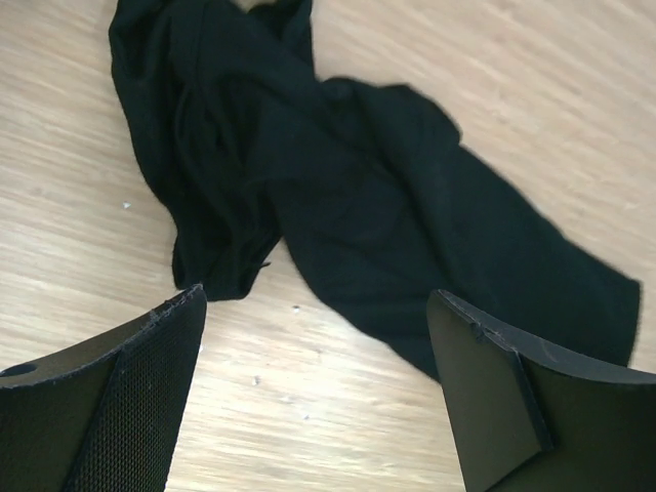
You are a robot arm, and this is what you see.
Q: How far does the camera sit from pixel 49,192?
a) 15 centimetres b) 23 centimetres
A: b) 23 centimetres
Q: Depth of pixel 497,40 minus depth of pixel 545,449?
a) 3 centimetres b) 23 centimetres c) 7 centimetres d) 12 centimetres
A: b) 23 centimetres
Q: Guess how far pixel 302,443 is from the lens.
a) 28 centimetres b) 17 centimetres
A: a) 28 centimetres
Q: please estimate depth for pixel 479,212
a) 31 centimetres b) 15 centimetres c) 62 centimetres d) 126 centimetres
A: a) 31 centimetres
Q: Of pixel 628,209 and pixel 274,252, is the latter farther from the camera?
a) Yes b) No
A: b) No
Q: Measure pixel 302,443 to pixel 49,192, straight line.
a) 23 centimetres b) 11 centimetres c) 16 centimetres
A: a) 23 centimetres
